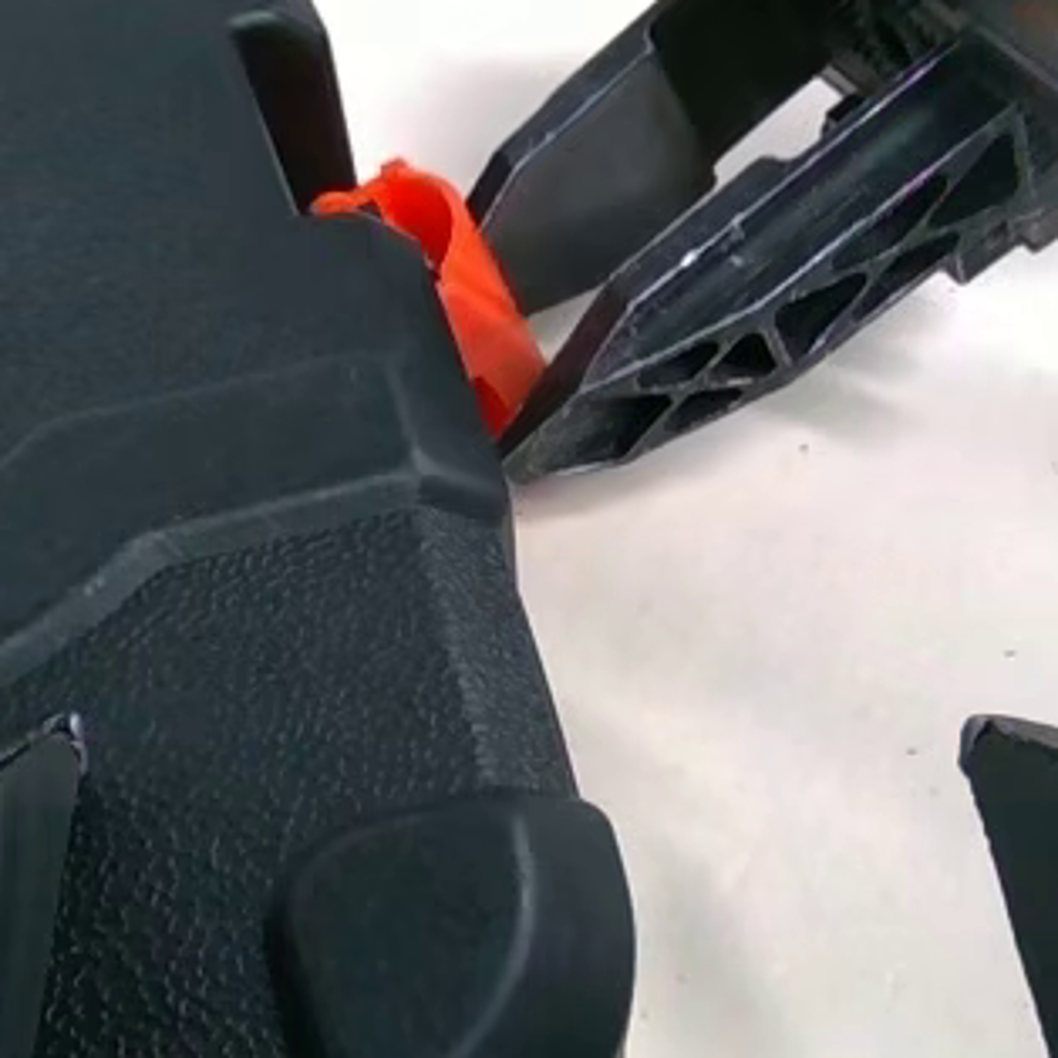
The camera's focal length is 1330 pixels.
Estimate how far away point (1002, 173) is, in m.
0.154
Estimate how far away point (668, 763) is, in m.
0.171
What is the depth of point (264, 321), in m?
0.127
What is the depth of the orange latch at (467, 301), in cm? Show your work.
Physical span ≈ 3.4 cm
Endpoints: (372, 182), (534, 385)
Span in the image = √((534 - 372)² + (385 - 182)²) = 260 px
Distance from the camera = focal length · physical span / span in the image = 1330 · 3.4 / 260 = 17.4 cm
